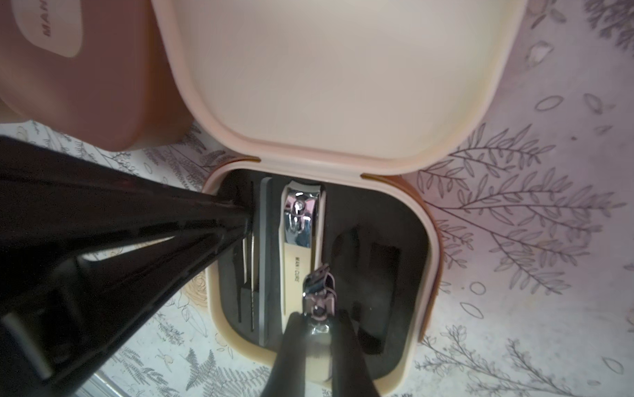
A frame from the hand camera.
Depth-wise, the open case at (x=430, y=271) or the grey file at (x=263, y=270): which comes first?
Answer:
Closer: the open case
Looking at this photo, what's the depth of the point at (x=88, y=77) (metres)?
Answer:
Approximately 0.10m.
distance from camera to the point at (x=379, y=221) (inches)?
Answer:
Around 4in.
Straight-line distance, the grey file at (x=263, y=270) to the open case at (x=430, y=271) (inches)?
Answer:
Approximately 3in.
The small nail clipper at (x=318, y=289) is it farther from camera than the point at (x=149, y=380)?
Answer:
No
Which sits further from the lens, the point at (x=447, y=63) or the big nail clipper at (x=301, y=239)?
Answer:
The big nail clipper at (x=301, y=239) is farther.
